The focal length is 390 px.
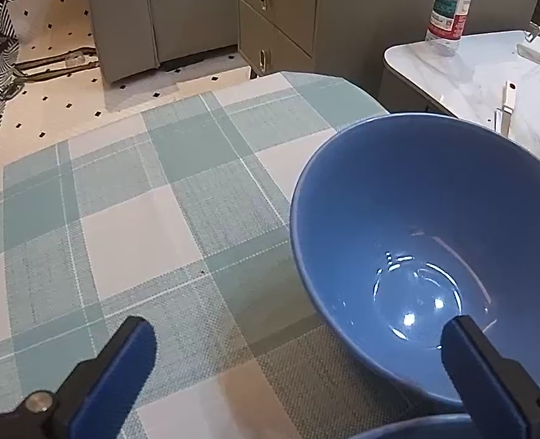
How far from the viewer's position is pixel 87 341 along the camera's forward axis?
21.6 centimetres

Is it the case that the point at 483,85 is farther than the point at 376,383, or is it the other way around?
the point at 483,85

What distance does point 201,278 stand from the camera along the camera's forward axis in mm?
245

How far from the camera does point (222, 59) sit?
126.2 cm

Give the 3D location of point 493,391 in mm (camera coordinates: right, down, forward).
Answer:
(50, 40, 72)

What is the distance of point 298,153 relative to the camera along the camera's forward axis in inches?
12.42

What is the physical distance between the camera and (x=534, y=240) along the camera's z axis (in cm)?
19.4

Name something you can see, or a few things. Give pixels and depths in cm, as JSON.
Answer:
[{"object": "checked tablecloth", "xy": [49, 234], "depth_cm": 26.6}]

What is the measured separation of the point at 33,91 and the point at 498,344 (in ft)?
5.039

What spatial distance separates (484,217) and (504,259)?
30 mm

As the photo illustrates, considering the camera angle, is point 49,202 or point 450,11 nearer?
point 49,202

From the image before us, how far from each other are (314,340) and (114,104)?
1120 mm

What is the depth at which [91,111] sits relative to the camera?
1.092 m

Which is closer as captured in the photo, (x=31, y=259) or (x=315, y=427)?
(x=315, y=427)

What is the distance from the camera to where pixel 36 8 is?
1373mm

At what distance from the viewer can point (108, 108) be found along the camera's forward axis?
1098mm

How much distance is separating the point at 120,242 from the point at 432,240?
213mm

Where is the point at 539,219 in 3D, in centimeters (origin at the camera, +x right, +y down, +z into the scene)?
(16.0, 0.1, 19.1)
